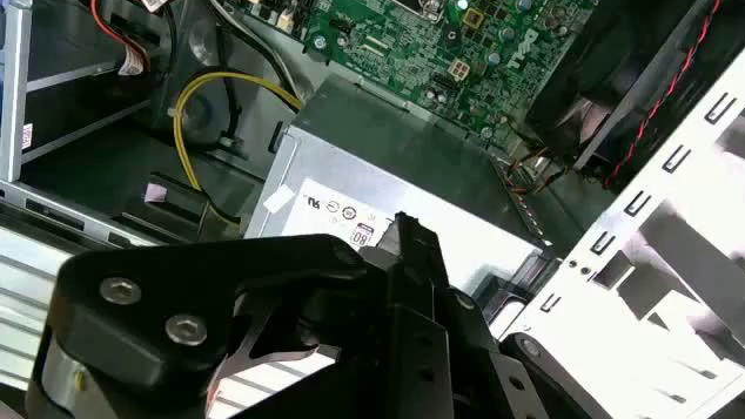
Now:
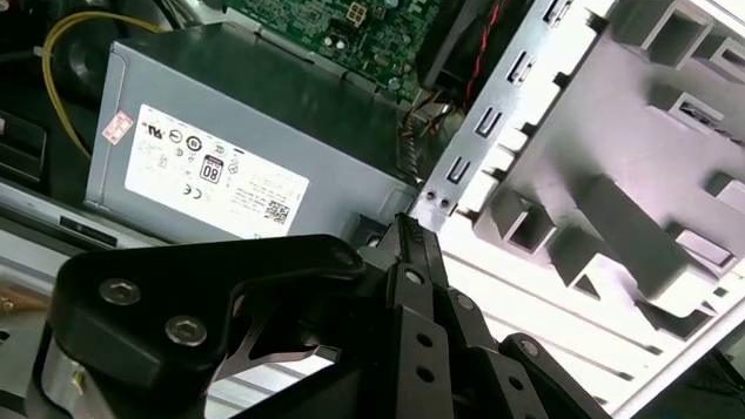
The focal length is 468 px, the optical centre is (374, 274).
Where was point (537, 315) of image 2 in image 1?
[599, 342]
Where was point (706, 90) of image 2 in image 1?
out of view
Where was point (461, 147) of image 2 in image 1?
[608, 223]
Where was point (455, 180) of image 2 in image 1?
[598, 251]
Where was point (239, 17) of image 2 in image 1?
[341, 69]
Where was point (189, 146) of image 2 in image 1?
[344, 215]
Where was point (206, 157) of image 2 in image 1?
[358, 225]
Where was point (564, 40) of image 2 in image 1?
hidden
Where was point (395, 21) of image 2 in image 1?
[493, 76]
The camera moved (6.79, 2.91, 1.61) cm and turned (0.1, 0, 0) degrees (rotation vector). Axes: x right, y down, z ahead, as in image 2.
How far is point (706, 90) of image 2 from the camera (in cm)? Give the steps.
Same point in image 1: out of view, so can't triangulate
Depth ≈ 32.3 cm
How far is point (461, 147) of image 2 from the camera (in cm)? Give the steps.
Same point in image 1: (608, 223)
Lens distortion: small
Without the rotation = (608, 223) rotated by (-0.1, 0, 0) degrees = (608, 224)
Shift in x = 608 − 461 = 147 px
Pixels from centre = 608 − 374 = 234 px
Depth = (focal length × move right − pixels from centre × move ahead) ÷ shift = (468 × 6.79 − 234 × 1.61) ÷ 147 = (3177.72 − 376.74) ÷ 147 = 2800.98 ÷ 147 = 19.1 cm
